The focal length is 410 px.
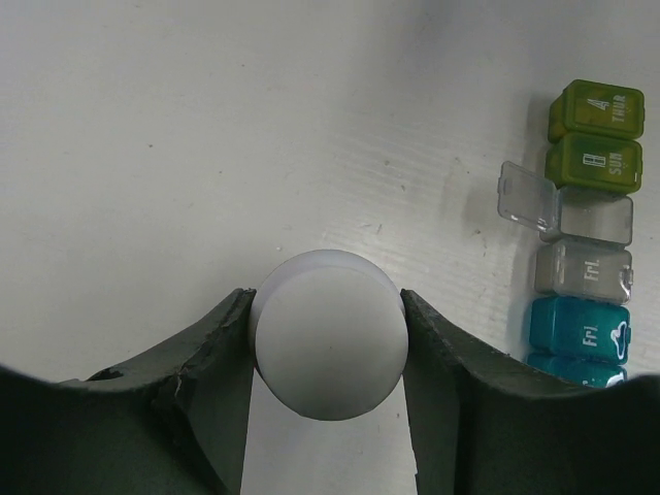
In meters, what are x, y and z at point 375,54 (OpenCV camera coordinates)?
(0.027, -0.116, 0.236)

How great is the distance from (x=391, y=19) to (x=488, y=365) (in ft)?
0.747

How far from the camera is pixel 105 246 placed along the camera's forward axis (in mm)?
215

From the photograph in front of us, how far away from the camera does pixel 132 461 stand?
60mm

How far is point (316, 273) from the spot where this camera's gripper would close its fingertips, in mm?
43

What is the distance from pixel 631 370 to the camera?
0.700 ft

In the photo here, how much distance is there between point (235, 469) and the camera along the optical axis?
4.35 inches

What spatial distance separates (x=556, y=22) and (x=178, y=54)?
0.227 meters

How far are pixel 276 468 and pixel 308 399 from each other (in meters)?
0.125

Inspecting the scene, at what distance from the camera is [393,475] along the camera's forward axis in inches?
7.95

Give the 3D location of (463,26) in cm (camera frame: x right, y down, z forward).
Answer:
(8.0, -13.5, 24.1)

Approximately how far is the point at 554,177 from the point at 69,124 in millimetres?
267

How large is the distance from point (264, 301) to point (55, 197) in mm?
175

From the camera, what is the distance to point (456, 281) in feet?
0.715

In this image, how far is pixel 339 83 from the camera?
0.764ft

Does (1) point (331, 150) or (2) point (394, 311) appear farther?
(1) point (331, 150)

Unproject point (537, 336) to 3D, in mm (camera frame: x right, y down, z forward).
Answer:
(105, 43, 202)

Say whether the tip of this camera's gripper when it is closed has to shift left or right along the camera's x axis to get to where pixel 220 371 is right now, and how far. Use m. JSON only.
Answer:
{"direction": "left", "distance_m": 0.026}

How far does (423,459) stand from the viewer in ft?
0.356

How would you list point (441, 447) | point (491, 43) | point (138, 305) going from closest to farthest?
point (441, 447) → point (138, 305) → point (491, 43)

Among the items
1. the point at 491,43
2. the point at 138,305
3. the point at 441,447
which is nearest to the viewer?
the point at 441,447

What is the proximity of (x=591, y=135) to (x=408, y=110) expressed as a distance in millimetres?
95

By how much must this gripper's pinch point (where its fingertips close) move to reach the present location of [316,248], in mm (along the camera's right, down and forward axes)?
(-8, -20, 69)

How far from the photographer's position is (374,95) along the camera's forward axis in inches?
9.15

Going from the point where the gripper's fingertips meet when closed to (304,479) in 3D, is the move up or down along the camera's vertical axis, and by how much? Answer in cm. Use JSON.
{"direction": "down", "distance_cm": 9.6}

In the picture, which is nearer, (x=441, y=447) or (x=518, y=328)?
(x=441, y=447)

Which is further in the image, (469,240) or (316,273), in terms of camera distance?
(469,240)
